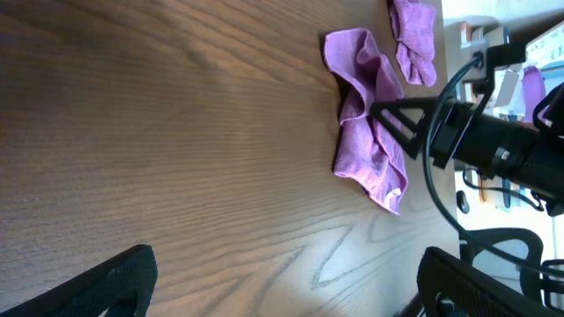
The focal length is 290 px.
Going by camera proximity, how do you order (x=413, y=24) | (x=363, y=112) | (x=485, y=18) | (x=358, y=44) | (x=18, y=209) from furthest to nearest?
(x=485, y=18) → (x=413, y=24) → (x=358, y=44) → (x=363, y=112) → (x=18, y=209)

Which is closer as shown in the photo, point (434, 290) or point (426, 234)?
point (434, 290)

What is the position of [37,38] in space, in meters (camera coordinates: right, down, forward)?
(-0.135, -0.066, 0.155)

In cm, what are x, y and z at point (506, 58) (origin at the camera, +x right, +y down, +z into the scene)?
(20.8, -9.5, 26.6)

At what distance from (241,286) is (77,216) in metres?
0.142

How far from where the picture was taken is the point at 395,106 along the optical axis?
0.322 metres

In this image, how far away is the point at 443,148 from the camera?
0.949ft

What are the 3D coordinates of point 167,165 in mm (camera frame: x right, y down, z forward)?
(-84, 4, 206)

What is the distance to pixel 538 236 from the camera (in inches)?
58.12

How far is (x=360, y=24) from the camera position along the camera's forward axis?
17.51 inches

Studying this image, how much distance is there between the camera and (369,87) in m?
0.403

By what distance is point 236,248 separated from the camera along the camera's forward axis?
9.79 inches

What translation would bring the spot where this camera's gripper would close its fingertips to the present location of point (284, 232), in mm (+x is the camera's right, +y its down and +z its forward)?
(1, 42, 198)

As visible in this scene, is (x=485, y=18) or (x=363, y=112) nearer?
(x=363, y=112)

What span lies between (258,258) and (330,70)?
24.7 centimetres

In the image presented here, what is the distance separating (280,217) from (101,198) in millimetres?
163

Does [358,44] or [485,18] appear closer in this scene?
[358,44]

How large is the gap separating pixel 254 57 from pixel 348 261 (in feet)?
0.929

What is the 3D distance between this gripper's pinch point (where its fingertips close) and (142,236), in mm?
136

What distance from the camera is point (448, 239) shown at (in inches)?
30.24

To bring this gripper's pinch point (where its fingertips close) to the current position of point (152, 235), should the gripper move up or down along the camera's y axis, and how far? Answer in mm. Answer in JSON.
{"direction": "down", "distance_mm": 19}

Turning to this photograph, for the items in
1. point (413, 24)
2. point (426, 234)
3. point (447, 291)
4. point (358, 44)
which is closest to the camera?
point (447, 291)

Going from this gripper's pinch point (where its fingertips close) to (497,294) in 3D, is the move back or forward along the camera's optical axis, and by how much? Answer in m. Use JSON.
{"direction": "back", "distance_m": 0.033}

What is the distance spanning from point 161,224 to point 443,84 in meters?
0.839

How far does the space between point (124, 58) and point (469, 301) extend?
0.712 feet

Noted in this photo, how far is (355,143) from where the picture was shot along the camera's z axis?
37.3 cm

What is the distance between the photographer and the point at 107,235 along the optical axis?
17.5 cm
